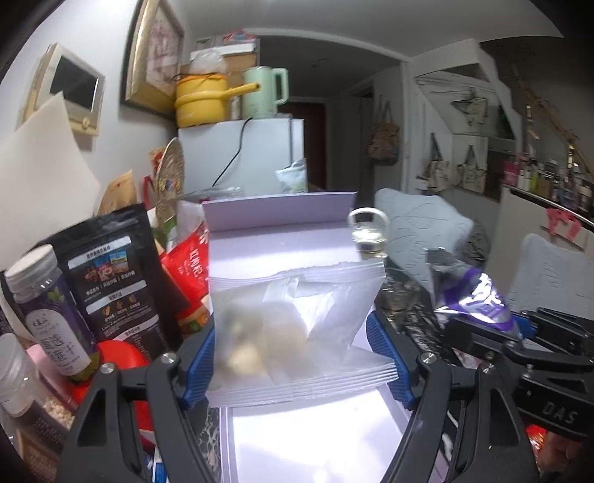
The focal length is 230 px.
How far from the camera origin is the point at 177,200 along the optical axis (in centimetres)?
44.6

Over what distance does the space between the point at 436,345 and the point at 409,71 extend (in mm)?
2094

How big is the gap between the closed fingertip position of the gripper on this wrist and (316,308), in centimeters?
3.1

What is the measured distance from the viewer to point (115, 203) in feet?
0.672

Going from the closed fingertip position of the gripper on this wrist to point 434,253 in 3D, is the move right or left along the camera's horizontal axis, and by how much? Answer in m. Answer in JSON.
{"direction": "right", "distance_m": 0.087}

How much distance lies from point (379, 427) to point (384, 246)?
347 millimetres

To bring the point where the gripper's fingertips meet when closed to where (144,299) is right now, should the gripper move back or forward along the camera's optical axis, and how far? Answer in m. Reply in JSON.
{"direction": "forward", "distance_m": 0.094}

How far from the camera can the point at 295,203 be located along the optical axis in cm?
32.4

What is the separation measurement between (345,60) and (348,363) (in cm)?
243.3

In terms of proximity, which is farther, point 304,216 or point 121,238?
point 304,216

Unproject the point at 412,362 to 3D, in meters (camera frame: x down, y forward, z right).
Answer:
(0.041, 0.070, 0.043)

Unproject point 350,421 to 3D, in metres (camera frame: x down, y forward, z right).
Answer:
(0.226, 0.234, 0.073)

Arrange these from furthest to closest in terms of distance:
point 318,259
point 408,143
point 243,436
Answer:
point 408,143 > point 318,259 > point 243,436

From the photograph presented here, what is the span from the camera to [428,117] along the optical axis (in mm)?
1524

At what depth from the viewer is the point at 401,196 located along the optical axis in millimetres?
740

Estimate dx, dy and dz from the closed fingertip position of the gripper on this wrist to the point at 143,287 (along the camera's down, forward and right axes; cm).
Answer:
(0.8, 9.3, -18.0)

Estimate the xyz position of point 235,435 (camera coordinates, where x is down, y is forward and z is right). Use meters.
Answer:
(0.237, 0.213, -0.077)

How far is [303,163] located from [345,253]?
422 mm

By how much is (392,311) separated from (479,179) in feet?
8.088

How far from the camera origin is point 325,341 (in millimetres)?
98

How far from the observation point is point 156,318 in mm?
238

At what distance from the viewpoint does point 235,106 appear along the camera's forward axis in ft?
2.920

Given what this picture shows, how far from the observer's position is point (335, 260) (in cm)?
33.0

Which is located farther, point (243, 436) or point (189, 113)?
point (189, 113)

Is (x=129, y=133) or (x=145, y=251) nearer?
(x=145, y=251)

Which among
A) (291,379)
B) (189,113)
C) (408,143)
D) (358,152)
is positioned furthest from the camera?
(358,152)

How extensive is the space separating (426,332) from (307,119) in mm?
3796
